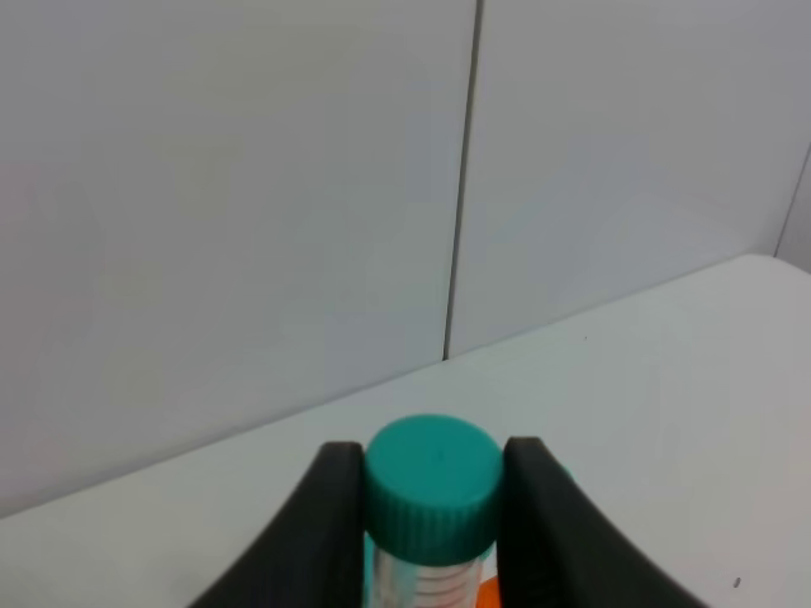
### Measured side to side, is the cap larger than 4 cm? Answer yes or no.
no

